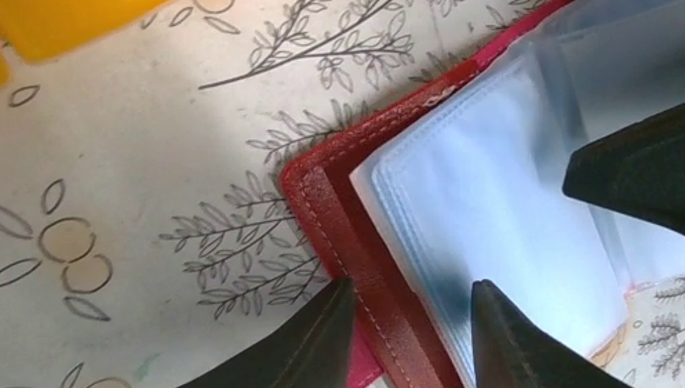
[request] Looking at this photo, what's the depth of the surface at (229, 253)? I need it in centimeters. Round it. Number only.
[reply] 14
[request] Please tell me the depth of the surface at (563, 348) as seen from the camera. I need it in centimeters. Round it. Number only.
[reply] 9
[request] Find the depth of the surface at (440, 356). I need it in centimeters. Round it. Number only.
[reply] 16
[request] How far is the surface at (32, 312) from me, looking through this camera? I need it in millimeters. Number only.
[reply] 124
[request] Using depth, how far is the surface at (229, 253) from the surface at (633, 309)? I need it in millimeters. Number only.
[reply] 150
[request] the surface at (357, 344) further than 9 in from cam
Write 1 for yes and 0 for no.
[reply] 0
